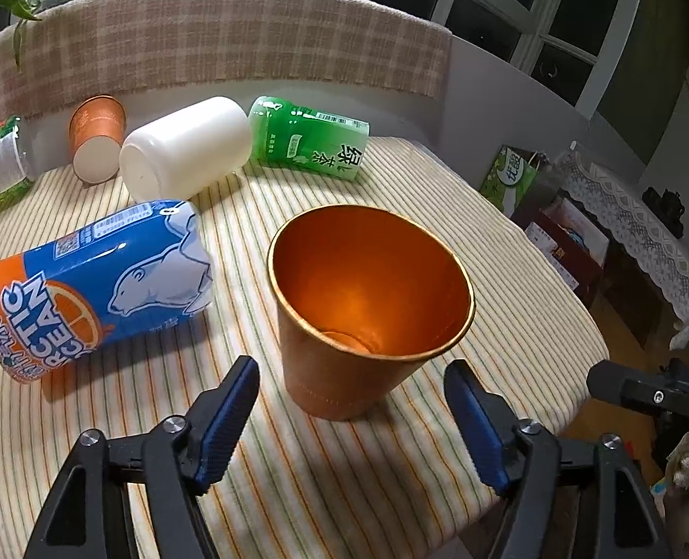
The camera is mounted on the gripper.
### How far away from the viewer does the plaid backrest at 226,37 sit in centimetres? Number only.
26

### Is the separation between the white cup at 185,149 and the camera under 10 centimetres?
no

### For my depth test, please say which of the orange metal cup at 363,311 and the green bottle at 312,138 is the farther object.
green bottle

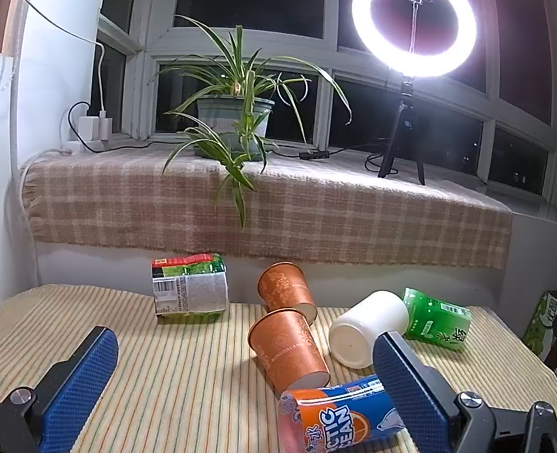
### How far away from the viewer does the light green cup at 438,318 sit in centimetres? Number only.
39

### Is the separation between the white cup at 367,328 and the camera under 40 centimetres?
yes

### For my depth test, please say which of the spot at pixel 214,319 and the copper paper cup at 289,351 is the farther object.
spot at pixel 214,319

